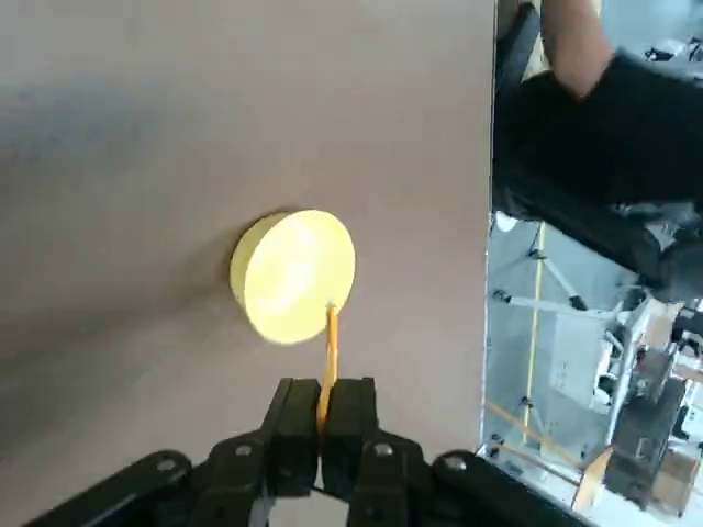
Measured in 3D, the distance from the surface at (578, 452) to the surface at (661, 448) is 0.55 metres.
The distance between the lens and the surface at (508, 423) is 3.07 metres.
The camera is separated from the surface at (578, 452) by 2.58 metres.
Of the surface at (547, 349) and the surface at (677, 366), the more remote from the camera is the surface at (547, 349).
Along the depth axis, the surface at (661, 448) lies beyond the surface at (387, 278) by 1.58 metres.
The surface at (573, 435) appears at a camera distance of 2.57 metres.
